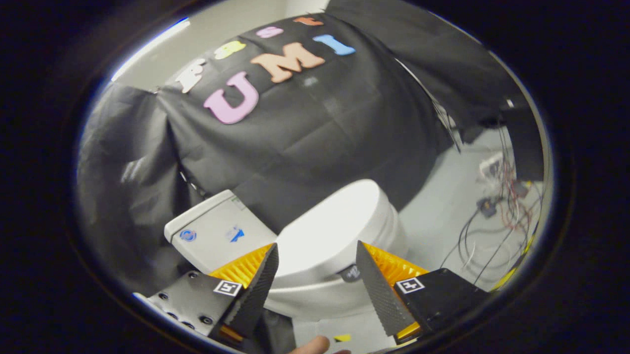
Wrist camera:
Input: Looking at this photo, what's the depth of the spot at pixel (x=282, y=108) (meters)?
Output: 0.739m
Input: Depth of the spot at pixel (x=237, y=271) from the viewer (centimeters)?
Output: 8.3cm
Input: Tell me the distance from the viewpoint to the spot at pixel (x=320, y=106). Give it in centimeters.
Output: 73.4cm
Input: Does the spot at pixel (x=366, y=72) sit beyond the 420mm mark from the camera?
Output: Yes
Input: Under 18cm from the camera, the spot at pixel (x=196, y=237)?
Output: No
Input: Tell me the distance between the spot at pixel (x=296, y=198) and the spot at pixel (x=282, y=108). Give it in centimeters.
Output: 52.4cm
